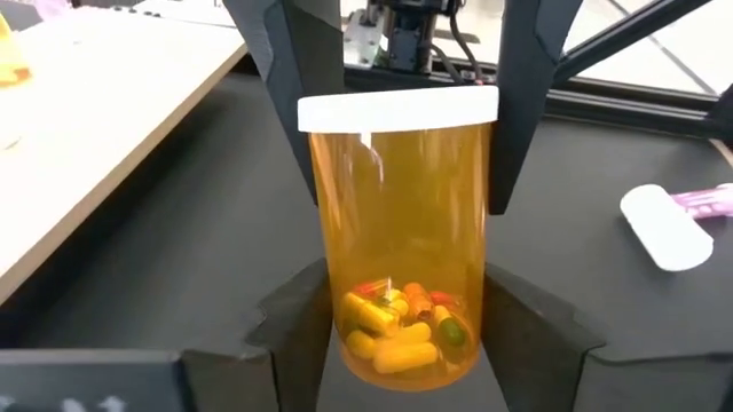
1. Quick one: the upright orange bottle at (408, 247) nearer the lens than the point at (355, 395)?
Yes
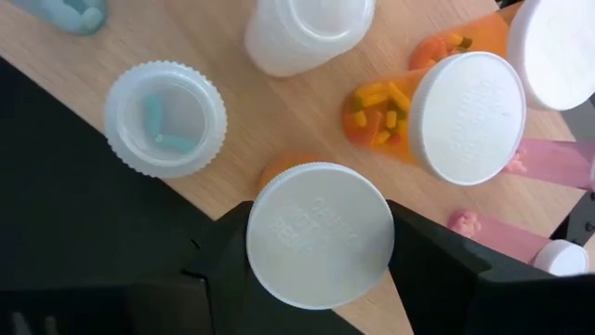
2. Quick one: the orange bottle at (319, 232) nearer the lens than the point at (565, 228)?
Yes
